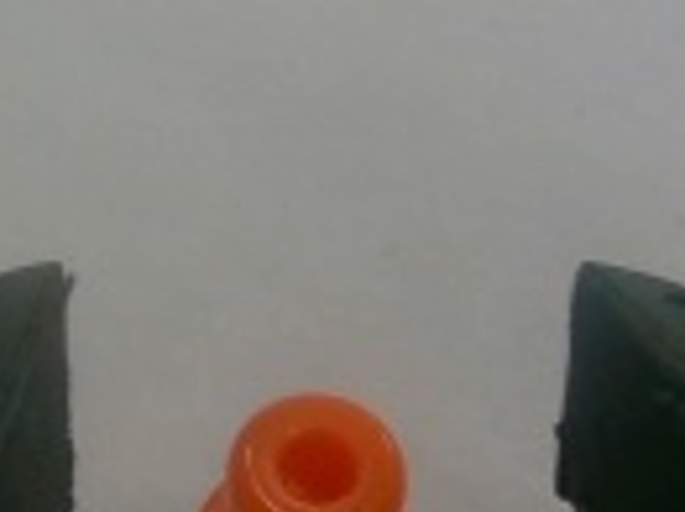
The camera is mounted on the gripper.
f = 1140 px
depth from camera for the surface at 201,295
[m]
I'd say 0.167 meters.

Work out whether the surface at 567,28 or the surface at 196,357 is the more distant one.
The surface at 567,28.

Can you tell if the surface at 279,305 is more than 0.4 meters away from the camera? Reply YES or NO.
NO.

